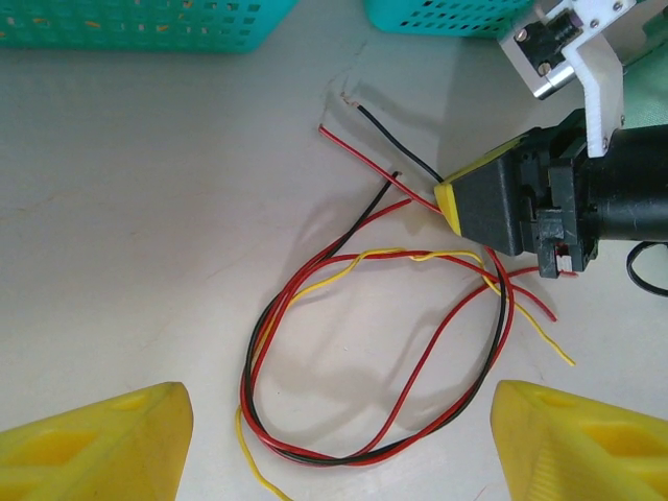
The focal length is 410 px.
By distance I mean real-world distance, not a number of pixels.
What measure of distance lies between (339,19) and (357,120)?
0.257 feet

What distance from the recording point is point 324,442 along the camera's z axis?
0.229 m

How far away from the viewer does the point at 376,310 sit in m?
0.256

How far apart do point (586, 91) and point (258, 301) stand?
0.631 feet

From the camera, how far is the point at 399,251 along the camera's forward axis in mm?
264

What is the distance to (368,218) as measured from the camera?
265 mm

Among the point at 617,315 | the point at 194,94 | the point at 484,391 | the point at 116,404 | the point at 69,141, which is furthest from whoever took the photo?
the point at 617,315

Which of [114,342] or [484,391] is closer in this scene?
[114,342]

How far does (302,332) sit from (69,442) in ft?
0.548

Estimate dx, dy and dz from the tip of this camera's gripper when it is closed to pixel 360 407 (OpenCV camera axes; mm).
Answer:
(14, 58, 147)

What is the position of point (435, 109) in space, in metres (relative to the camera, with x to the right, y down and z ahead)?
(0.075, -0.105, 0.304)

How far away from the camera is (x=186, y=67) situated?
0.246 meters

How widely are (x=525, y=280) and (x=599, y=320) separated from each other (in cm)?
7.6

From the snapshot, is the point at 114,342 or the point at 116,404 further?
the point at 114,342

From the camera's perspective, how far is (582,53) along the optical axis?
0.589 feet

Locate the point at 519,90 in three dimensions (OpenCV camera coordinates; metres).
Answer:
(0.153, -0.132, 0.338)

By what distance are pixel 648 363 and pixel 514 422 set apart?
329 millimetres

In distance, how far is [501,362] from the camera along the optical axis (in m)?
0.280

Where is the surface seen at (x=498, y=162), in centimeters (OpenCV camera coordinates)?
(8.5, -4.5, 21.2)

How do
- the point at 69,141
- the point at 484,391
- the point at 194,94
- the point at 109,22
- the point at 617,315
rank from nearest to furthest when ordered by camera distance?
the point at 109,22
the point at 69,141
the point at 194,94
the point at 484,391
the point at 617,315

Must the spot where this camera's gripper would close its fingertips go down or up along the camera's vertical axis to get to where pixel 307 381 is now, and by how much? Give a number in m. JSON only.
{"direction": "down", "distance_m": 0.040}

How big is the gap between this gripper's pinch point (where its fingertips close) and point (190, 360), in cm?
14.5

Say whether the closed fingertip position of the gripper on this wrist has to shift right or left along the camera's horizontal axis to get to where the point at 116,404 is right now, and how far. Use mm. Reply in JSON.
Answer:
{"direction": "left", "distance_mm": 45}

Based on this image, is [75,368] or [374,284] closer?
[75,368]

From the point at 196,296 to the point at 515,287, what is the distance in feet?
0.712

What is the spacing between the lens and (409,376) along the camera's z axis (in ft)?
0.836

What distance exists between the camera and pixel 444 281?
0.277m
